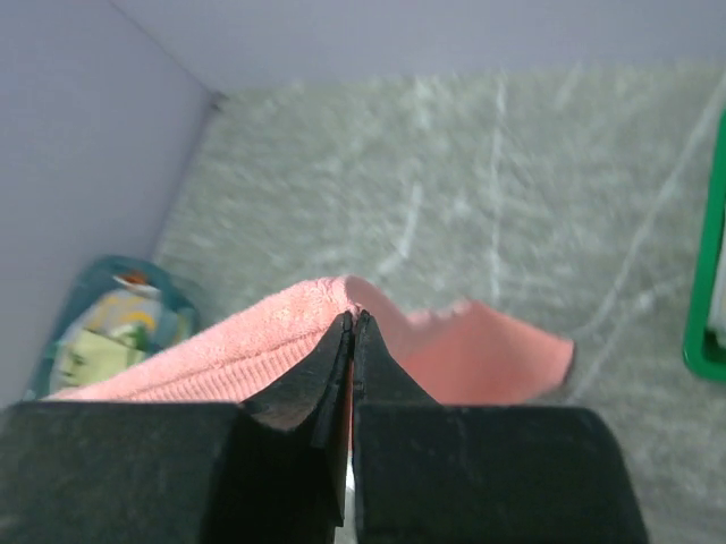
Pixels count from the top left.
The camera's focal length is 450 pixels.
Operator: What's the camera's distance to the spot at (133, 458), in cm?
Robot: Around 3.1cm.
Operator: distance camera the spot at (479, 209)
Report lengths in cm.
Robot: Roughly 53.0cm from the viewpoint.
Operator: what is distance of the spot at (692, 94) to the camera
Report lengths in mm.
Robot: Looks like 458mm.
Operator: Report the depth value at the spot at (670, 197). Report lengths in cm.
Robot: Estimated at 43.8cm.
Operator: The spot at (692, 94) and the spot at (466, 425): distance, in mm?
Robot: 570mm or so.
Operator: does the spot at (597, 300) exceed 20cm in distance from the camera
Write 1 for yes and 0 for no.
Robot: 1
